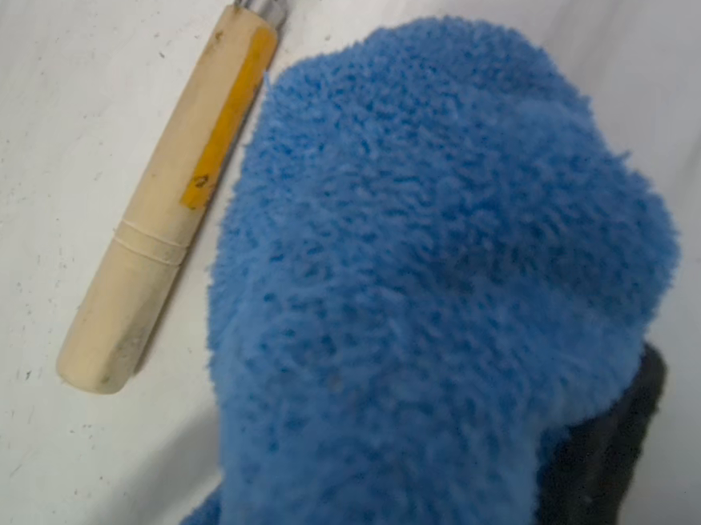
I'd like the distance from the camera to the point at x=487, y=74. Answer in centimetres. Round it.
Approximately 8 centimetres.

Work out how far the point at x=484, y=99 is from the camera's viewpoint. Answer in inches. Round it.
Approximately 3 inches.

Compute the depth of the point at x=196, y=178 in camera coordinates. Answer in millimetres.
Approximately 179 millimetres.

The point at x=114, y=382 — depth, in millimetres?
Approximately 181 millimetres.

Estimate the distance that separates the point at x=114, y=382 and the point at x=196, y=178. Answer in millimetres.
Approximately 67 millimetres.

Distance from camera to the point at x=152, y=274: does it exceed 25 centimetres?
No.

